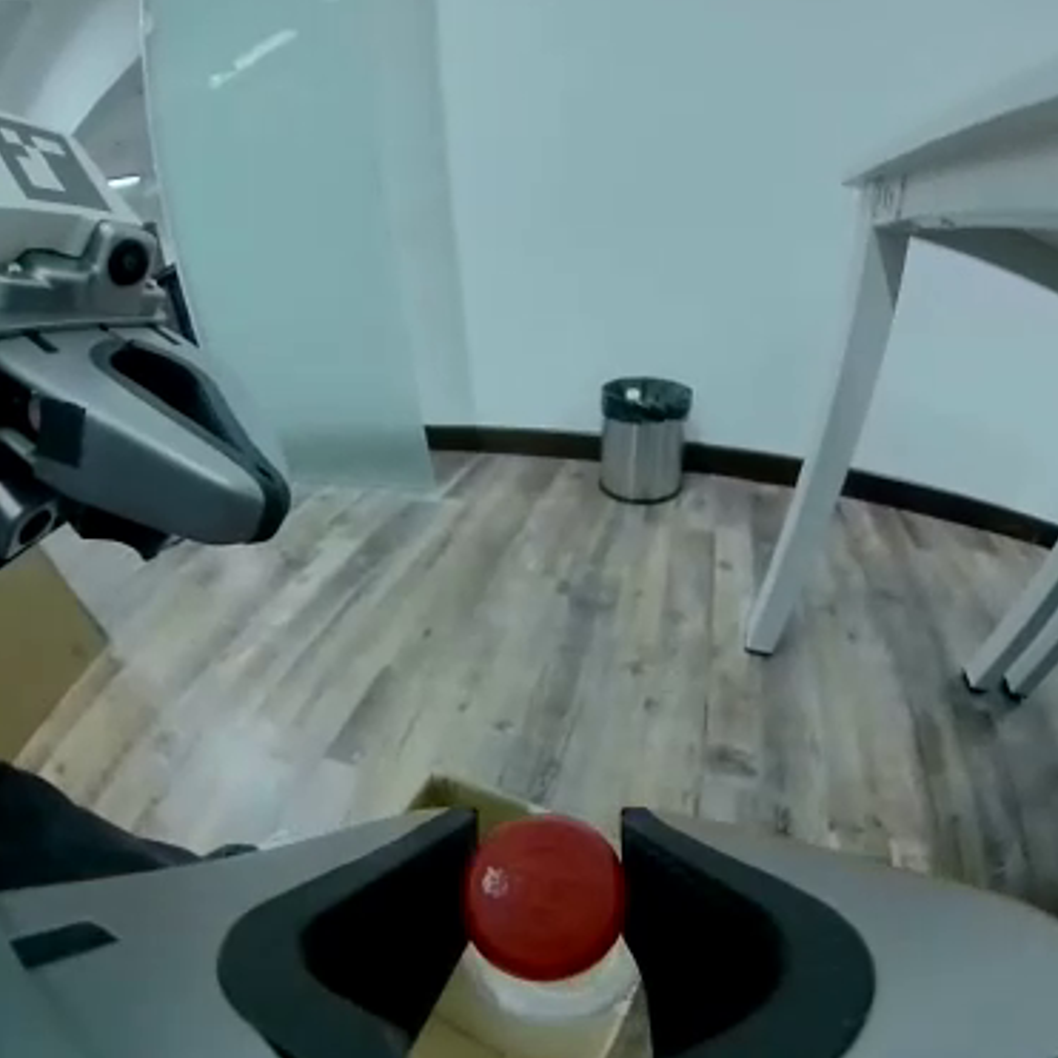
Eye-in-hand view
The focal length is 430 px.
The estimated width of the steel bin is 22 cm.
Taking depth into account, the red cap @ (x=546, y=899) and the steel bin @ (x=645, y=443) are 110 cm apart.
